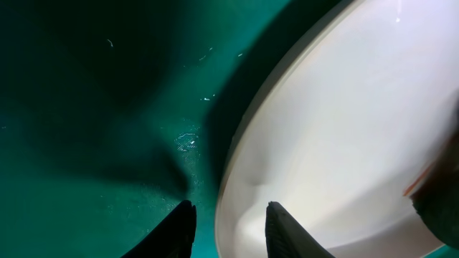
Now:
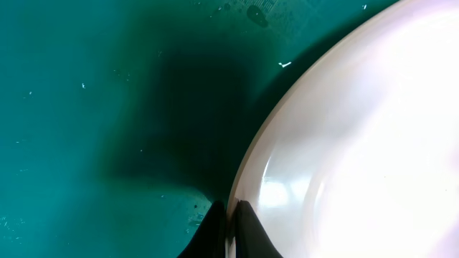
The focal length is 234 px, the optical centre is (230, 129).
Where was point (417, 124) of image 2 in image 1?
out of view
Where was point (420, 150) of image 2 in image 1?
out of view
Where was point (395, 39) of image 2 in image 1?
out of view
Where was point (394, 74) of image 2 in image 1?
out of view
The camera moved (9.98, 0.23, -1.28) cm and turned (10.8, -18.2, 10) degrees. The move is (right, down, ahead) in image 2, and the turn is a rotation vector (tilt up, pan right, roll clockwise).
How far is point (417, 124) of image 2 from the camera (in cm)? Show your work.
In image 1: out of view, so can't triangulate
Depth by eye ≈ 9.2 cm
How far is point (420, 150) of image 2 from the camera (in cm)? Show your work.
In image 1: out of view, so can't triangulate
Depth by eye ≈ 9.6 cm
